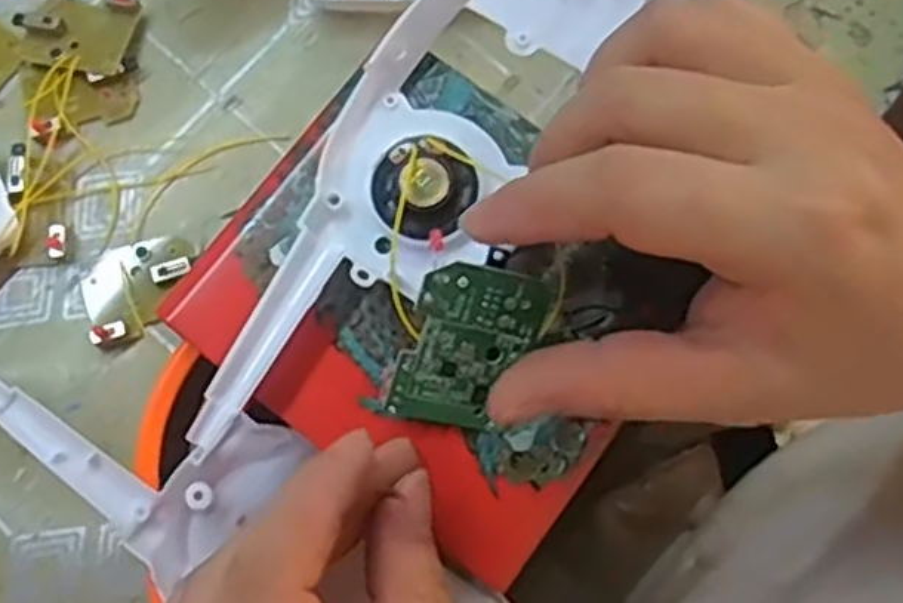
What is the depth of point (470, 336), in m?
0.228
